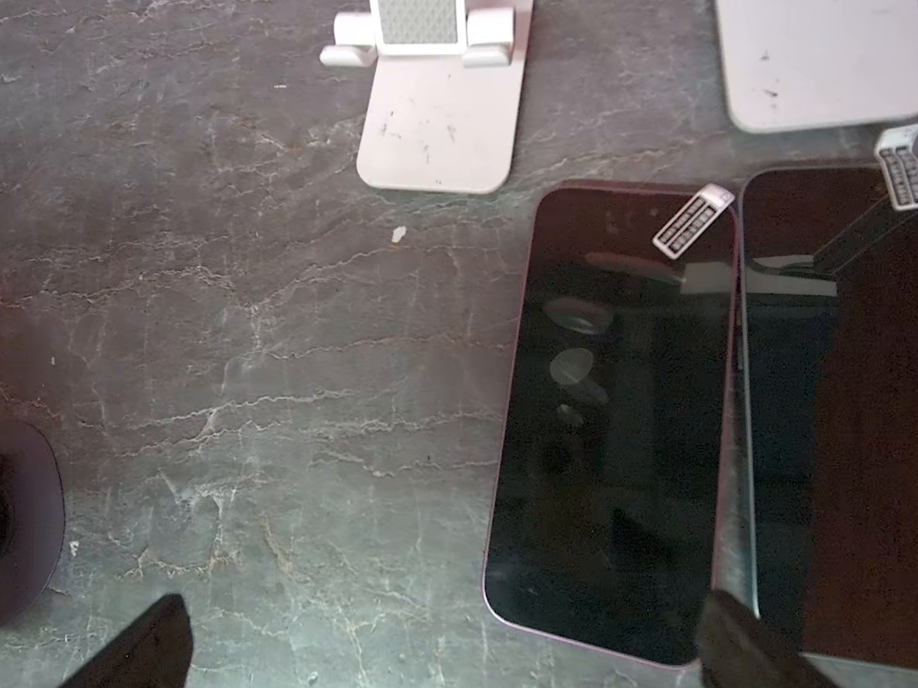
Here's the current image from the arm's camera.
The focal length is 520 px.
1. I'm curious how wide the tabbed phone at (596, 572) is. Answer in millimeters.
69 mm
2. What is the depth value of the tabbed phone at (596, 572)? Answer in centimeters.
16.8 cm
